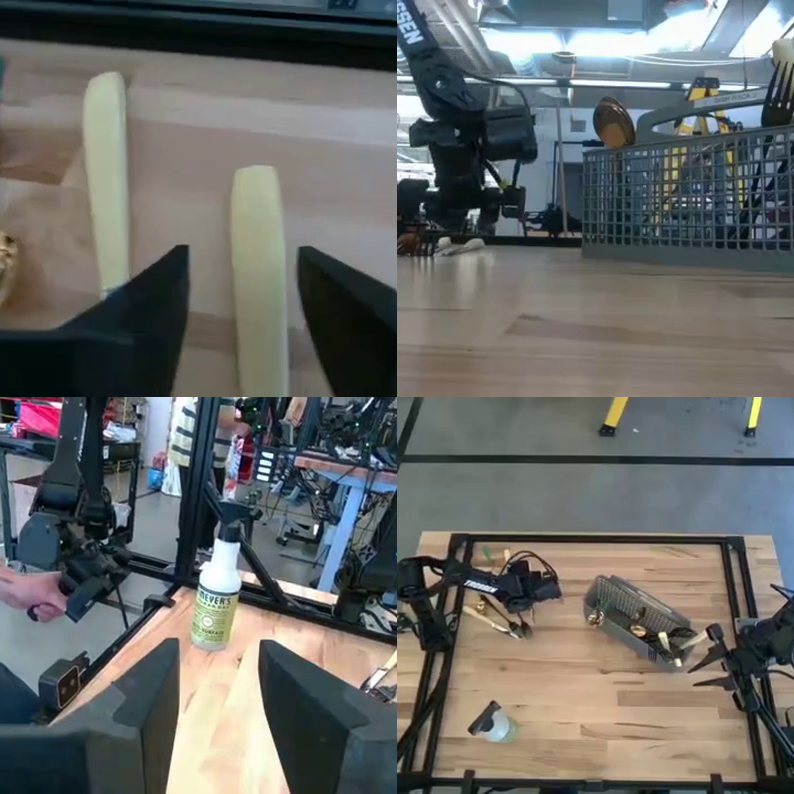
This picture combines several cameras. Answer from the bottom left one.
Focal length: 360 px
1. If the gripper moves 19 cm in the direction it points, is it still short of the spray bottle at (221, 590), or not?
yes
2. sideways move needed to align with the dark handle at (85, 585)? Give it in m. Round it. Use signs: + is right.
-0.15
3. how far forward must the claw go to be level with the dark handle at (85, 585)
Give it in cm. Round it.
36
